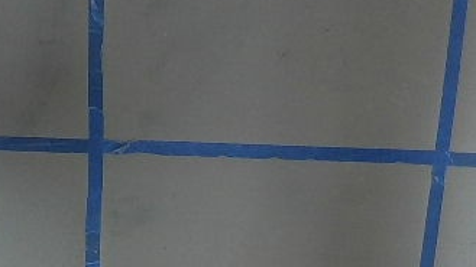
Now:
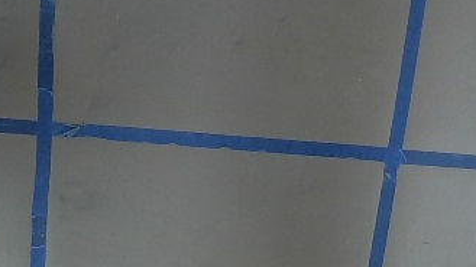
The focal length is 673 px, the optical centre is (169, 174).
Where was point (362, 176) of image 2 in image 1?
[410, 180]
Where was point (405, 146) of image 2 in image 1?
[452, 148]
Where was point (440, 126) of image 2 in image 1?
out of view
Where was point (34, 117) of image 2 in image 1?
[85, 136]
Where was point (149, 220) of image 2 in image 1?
[201, 232]
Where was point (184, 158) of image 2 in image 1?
[233, 169]
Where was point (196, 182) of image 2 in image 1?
[246, 193]
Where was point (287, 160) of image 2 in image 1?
[335, 168]
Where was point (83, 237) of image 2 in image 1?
[136, 251]
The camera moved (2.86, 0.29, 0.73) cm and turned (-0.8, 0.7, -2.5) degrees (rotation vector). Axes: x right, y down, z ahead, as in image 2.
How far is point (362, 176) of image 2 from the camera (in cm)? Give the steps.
Match in image 1: (410, 180)
Lens distortion: small
With the camera's turn undone = (410, 180) rotated by (0.8, -0.7, 2.5) degrees = (400, 181)
Disparity in x = 400 − 362 = 38 px
Pixels from centre = 400 − 169 = 231 px
Depth = (focal length × move right − pixels from centre × move ahead) ÷ disparity = (673 × 2.86 − 231 × 0.73) ÷ 38 = (1924.78 − 168.63) ÷ 38 = 1756.15 ÷ 38 = 46.2 cm
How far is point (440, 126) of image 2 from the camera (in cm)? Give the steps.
Match in image 1: out of view, so can't triangulate
Estimated depth ≈ 45.7 cm
